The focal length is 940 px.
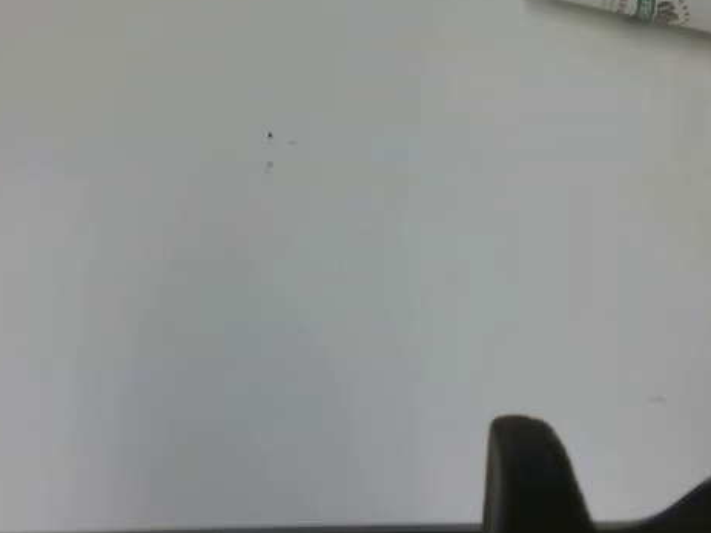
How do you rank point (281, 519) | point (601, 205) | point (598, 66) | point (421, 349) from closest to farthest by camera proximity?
point (281, 519) < point (421, 349) < point (601, 205) < point (598, 66)

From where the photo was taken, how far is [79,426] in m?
0.478

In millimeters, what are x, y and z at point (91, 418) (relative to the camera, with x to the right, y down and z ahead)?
(-135, 78, 479)

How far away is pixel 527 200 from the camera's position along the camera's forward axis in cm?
53.9

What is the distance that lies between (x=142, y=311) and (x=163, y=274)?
0.024m

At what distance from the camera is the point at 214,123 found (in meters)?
0.564

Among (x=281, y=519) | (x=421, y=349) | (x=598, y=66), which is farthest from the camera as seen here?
(x=598, y=66)

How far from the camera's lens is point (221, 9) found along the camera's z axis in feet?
1.985

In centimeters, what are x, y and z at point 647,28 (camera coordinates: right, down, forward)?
(18.2, -14.9, 59.7)

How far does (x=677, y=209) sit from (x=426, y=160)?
0.144m

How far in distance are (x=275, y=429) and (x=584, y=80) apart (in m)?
0.285

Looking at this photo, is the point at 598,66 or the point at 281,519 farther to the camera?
the point at 598,66

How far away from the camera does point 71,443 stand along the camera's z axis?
47.4 centimetres

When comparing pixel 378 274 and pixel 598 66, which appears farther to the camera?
pixel 598 66

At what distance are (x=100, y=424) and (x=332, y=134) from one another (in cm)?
21.4

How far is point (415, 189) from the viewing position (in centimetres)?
54.3

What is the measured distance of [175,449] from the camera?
0.472 m

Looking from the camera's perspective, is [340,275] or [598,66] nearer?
[340,275]

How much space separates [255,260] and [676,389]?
232mm

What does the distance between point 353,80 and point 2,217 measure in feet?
0.730

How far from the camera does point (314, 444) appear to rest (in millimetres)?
473

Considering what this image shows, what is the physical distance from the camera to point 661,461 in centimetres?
46.9

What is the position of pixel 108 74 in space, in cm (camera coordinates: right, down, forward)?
(-15.3, -11.9, 58.1)
